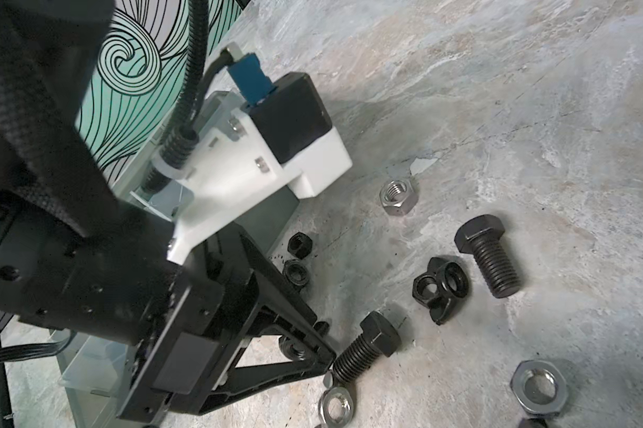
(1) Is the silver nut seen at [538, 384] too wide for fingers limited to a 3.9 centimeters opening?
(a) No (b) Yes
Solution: a
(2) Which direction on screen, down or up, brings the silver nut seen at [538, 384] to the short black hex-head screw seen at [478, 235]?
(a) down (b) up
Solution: b
